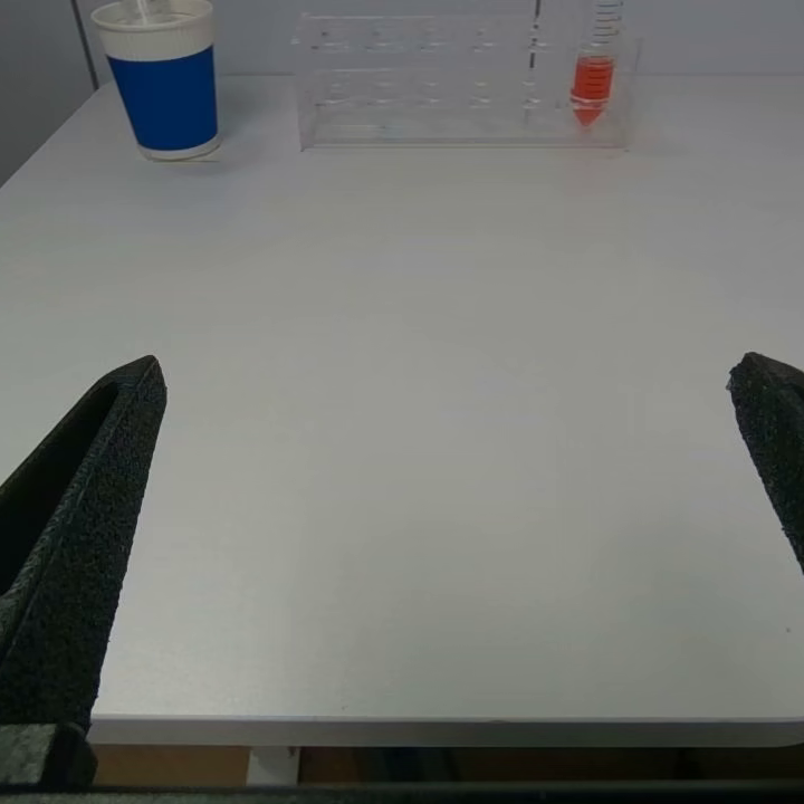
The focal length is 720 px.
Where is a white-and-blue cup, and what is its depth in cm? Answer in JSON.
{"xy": [158, 46], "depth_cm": 46.0}
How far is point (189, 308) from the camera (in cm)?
36.8
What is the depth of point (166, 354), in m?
0.340
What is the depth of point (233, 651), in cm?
22.5
